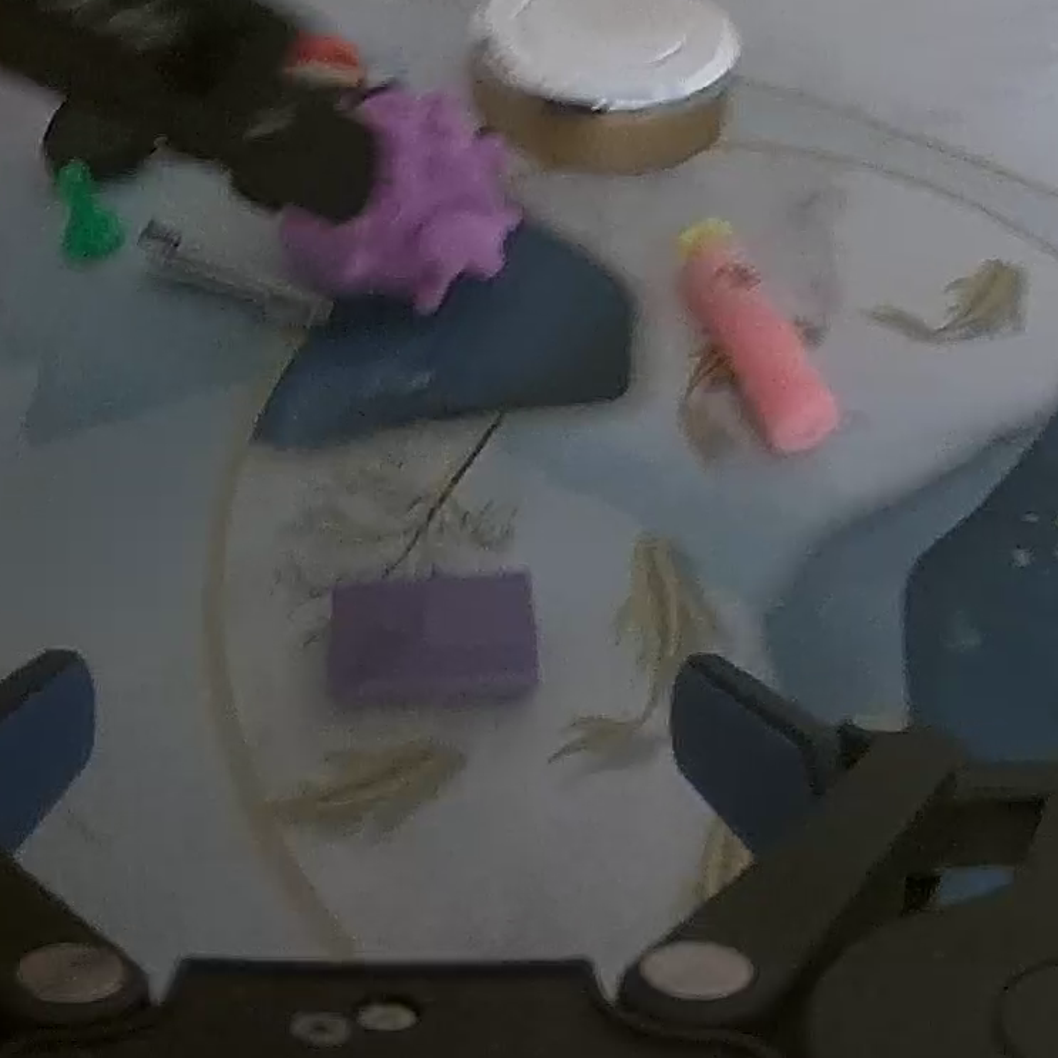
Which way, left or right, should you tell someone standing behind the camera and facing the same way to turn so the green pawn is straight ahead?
Left.
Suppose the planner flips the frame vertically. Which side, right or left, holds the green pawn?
Left.
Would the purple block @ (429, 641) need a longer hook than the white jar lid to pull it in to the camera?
No.
